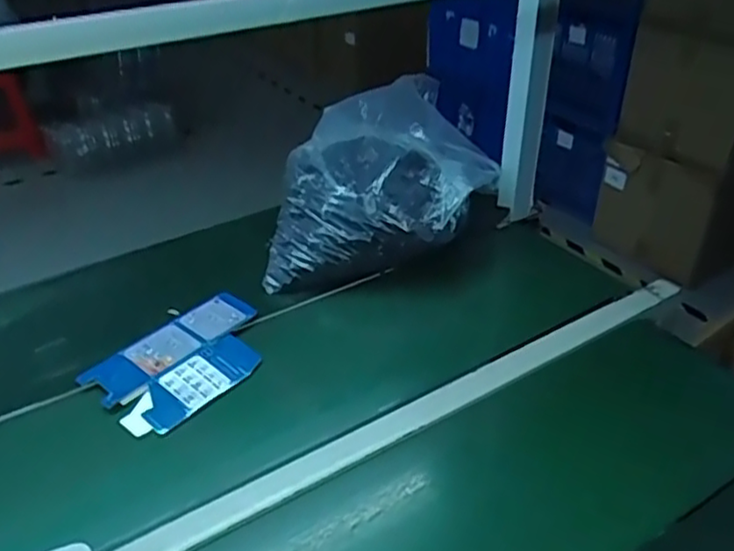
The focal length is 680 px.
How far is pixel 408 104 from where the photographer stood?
1144 millimetres

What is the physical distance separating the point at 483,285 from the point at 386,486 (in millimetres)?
463

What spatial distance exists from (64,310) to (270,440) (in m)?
0.349

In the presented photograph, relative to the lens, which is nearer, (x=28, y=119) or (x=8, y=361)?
(x=8, y=361)

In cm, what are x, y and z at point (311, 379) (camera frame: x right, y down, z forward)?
(-7.6, 14.3, 93.8)

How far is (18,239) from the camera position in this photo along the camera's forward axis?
8.312 feet

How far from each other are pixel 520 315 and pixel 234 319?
463 mm

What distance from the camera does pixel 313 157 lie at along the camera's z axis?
3.385 ft

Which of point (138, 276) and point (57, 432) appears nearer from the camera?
point (57, 432)

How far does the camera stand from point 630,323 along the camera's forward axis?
0.972 metres

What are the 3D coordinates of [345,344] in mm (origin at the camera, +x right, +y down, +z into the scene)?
(-31, 102, 1008)

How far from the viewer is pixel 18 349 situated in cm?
90.0

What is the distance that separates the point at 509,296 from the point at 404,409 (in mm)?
374

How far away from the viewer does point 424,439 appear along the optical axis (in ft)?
2.621

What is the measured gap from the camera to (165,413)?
31.78 inches

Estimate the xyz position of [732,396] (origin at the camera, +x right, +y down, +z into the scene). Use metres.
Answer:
(0.527, 0.174, 0.983)

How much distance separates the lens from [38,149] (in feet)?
8.164

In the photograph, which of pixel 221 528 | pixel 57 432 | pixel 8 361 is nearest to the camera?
pixel 221 528

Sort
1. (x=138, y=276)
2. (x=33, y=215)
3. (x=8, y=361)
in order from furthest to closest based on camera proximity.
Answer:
(x=33, y=215), (x=138, y=276), (x=8, y=361)

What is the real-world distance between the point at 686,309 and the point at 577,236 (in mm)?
451

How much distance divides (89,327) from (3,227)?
1.838 meters

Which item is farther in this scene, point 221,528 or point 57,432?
point 57,432

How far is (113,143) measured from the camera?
2556 mm
